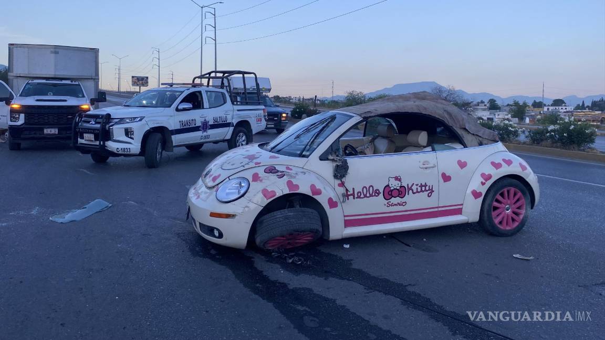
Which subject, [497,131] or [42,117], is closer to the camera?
[42,117]

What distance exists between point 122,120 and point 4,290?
6.90m

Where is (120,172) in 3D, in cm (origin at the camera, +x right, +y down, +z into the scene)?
(-372, 5, 1045)

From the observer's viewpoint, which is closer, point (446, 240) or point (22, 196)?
point (446, 240)

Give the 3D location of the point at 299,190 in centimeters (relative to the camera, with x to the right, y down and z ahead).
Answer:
(-3, 20, 516)

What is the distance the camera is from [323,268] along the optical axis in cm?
505

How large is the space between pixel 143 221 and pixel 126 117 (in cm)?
485

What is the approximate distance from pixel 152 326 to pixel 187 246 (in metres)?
1.84

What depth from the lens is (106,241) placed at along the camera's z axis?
5.75 meters

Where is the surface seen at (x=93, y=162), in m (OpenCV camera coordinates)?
(-4.77, -0.16, 11.69)

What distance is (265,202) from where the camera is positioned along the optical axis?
505 centimetres

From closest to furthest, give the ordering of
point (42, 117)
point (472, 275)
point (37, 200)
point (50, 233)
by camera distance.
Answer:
point (472, 275), point (50, 233), point (37, 200), point (42, 117)

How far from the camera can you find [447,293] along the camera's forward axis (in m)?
4.55

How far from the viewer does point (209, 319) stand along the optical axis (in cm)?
394

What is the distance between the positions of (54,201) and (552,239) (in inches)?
273

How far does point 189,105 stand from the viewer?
1178 centimetres

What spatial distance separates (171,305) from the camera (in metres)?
4.17

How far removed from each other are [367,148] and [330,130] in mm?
948

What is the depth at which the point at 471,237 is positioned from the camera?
20.4ft

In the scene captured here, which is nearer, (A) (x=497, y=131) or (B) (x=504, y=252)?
(B) (x=504, y=252)

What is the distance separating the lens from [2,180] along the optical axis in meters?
9.27

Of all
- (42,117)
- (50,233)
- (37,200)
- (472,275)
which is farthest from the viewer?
(42,117)

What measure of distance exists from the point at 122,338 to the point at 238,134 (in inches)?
429
